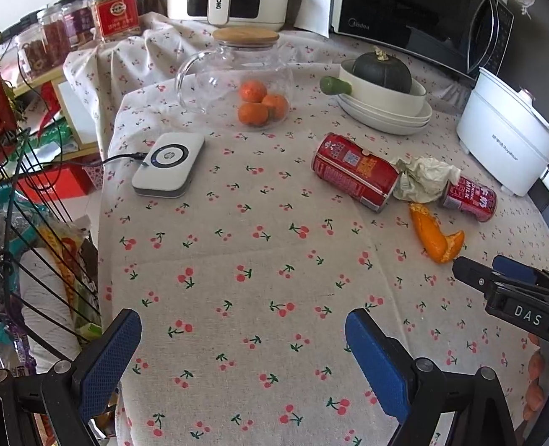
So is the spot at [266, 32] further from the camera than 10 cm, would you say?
yes

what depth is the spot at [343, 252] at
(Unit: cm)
I'd estimate 22.9 cm.

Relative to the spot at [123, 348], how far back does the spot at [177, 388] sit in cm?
6.2 cm behind.

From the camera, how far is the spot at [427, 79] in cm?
Around 45.3 cm.

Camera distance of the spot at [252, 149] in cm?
Close to 30.3 cm.

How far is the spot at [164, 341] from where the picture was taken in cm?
16.1 cm from the camera.

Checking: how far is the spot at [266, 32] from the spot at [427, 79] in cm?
That's roughly 41.7 cm.

